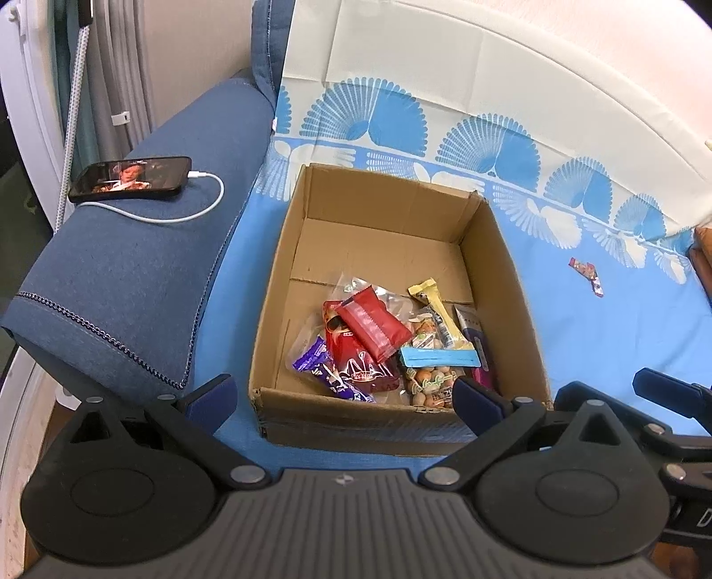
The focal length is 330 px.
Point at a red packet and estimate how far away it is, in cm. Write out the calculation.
Position in the image: (372, 328)
Opposite edges: (357, 337), (388, 310)
Apparent size = √((388 - 357)² + (337 - 310)²) = 41 px
True size ≈ 4.9 cm
Distance from the camera = focal length × true size / apparent size = 330 × 4.9 / 41 = 39.4 cm
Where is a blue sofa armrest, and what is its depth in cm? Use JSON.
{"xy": [129, 276], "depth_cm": 27.3}
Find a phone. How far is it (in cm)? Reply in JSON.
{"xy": [131, 177], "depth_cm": 32.2}
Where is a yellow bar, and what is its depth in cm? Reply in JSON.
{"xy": [442, 316], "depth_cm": 41.1}
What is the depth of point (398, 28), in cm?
51.5
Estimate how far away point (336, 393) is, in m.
0.315
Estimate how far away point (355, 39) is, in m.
0.535
